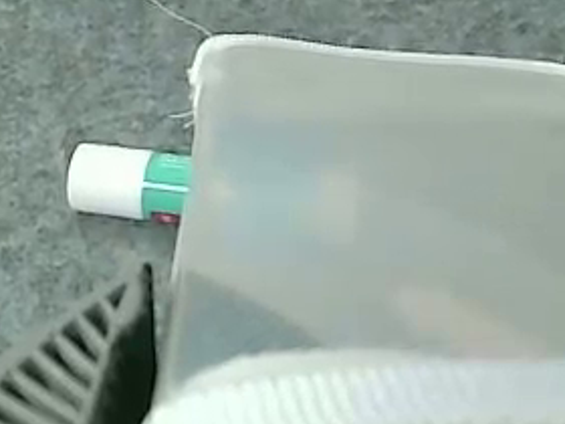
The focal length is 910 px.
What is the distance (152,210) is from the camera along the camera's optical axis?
0.234m

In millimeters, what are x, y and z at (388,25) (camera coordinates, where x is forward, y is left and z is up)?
(268, -31, 55)

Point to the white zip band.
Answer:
(519, 396)

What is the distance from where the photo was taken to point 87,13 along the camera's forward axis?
10.84 inches

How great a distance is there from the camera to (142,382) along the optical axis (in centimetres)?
12.0

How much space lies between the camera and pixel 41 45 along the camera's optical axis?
0.270m

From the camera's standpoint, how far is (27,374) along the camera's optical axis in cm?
10.8

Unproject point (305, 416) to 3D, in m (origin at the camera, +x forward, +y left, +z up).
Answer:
(0.094, -0.002, -0.021)

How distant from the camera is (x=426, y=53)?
0.261 m

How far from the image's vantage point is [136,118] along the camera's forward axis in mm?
256

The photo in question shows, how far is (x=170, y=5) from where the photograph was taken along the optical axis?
276 millimetres
